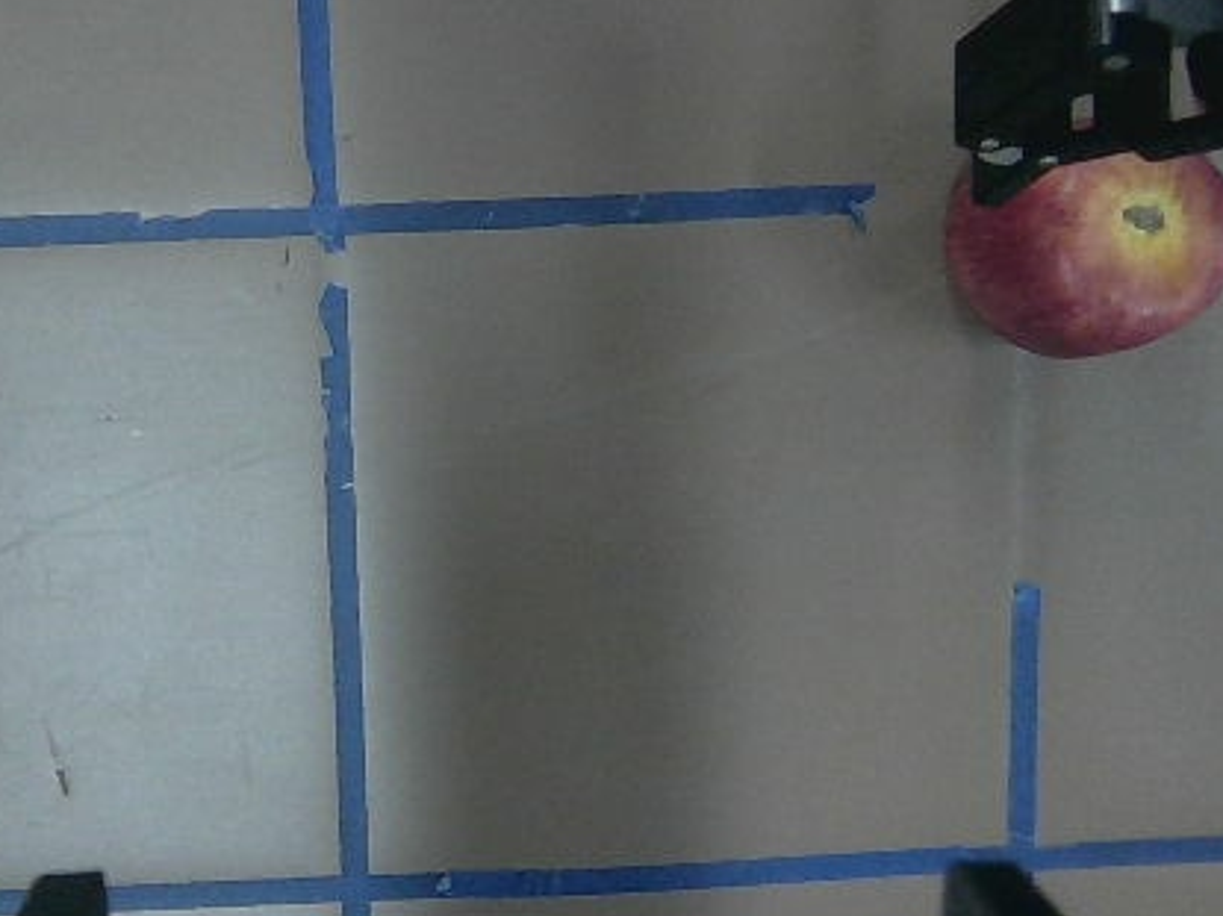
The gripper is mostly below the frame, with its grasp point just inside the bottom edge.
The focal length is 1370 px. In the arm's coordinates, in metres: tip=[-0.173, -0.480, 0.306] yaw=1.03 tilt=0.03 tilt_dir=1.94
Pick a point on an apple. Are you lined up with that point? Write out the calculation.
Apple: at (1115, 251)
Spot straight below the gripper: (436, 495)
Gap right in the picture ≈ 0.196 m
Gap up in the picture ≈ 0.077 m
Picture right, in the arm's axes = (cos(yaw), sin(yaw)) = (cos(1.03), sin(1.03)) = (0.515, 0.857)
Picture up, in the arm's axes = (-sin(yaw), cos(yaw)) = (-0.857, 0.515)
Move = gap right × picture right + gap up × picture up = 0.196 × (0.515, 0.857) + 0.077 × (-0.857, 0.515) = (0.035, 0.208) m
Target = tip + move = (-0.173, -0.480) + (0.035, 0.208) = (-0.138, -0.272) m
Length of the move = √(0.035² + 0.208²) = 0.211 m
Lined up (within 0.02 m)? 0.211 ≥ 0.02, so no
